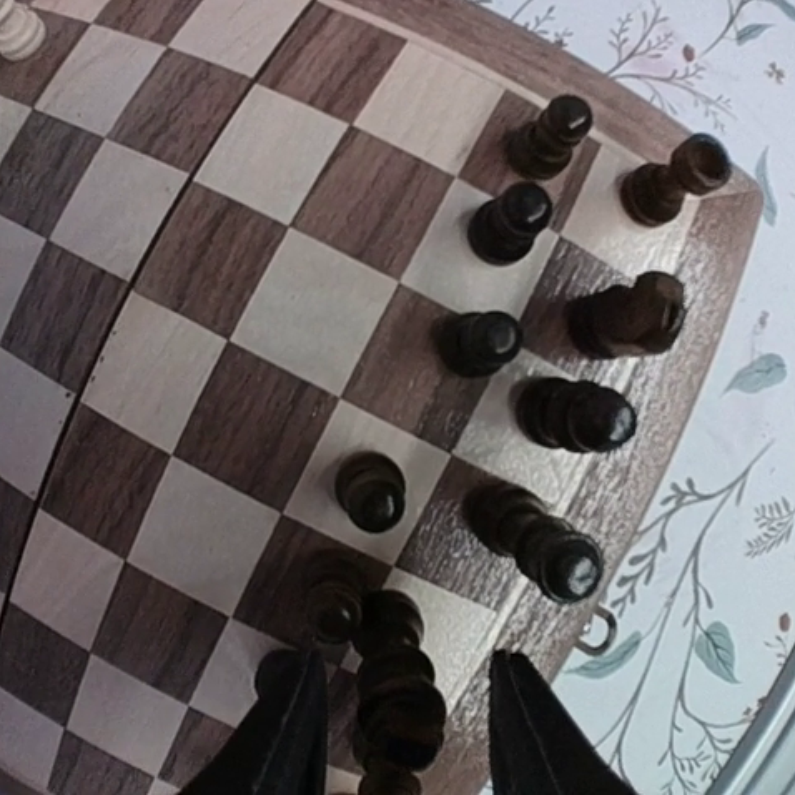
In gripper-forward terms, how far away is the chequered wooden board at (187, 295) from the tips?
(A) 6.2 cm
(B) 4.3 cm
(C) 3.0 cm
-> A
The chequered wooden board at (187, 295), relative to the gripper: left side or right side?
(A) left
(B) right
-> A
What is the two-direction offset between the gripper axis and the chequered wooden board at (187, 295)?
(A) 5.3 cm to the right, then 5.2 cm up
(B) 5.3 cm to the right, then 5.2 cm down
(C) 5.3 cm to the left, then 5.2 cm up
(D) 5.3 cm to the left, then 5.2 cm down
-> C
